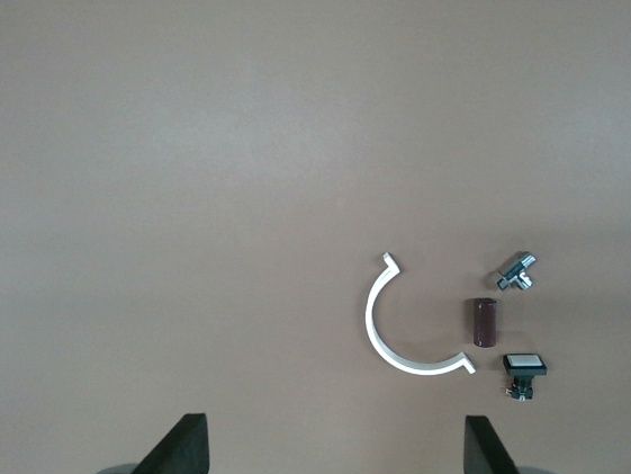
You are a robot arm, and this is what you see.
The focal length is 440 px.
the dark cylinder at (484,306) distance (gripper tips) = 437 mm.
